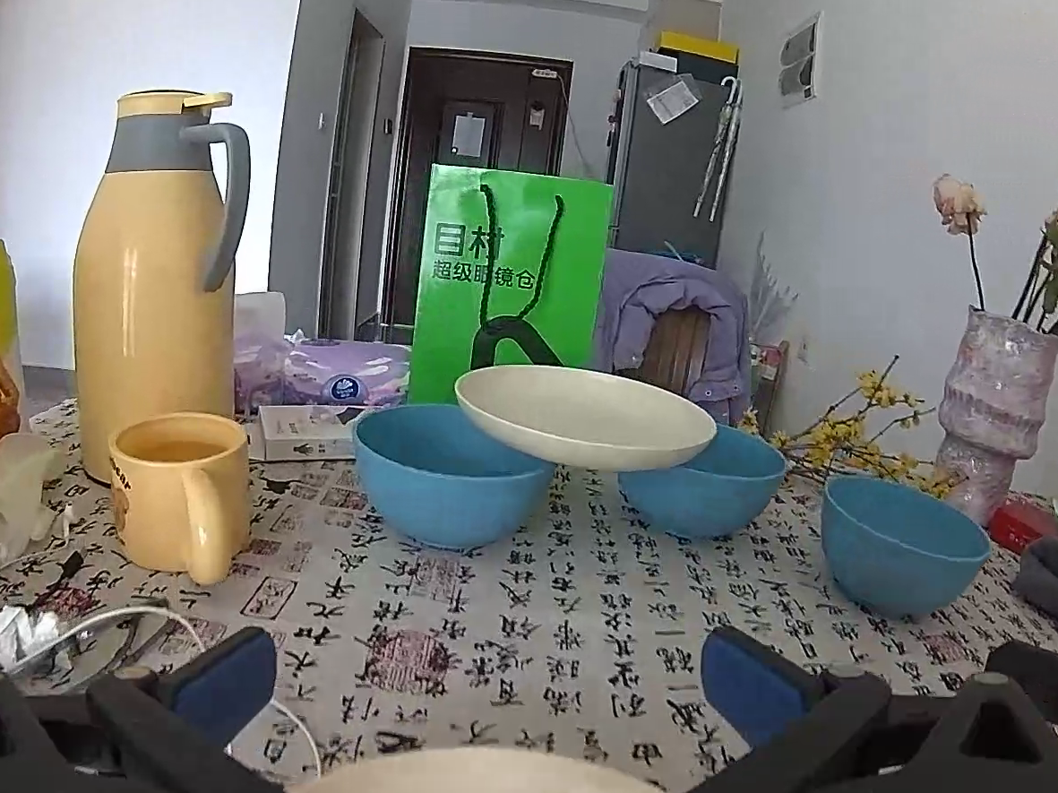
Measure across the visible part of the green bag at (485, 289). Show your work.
Physical size ≈ 16.5 cm
Edge pixels: (420, 282), (598, 301)
Size in pixels = √((598 − 420)² + (301 − 282)²) = 179 px
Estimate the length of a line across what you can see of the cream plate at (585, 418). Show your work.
Physical size ≈ 18.9 cm
Edge pixels: (456, 393), (708, 443)
Size in pixels = √((708 − 456)² + (443 − 393)²) = 257 px
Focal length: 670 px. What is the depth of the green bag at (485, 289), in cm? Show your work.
Distance from the camera = focal length × physical size / size in pixels = 670 × 16.5 / 179 = 61.8 cm
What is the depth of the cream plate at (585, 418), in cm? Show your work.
Distance from the camera = focal length × physical size / size in pixels = 670 × 18.9 / 257 = 49.3 cm
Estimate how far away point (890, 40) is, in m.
1.30
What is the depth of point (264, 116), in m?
2.37
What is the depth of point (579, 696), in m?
0.33
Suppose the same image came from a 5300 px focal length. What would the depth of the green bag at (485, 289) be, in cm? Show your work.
Distance from the camera = focal length × physical size / size in pixels = 5300 × 16.5 / 179 = 488.5 cm
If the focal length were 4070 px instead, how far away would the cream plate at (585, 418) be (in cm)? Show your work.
Distance from the camera = focal length × physical size / size in pixels = 4070 × 18.9 / 257 = 299.3 cm
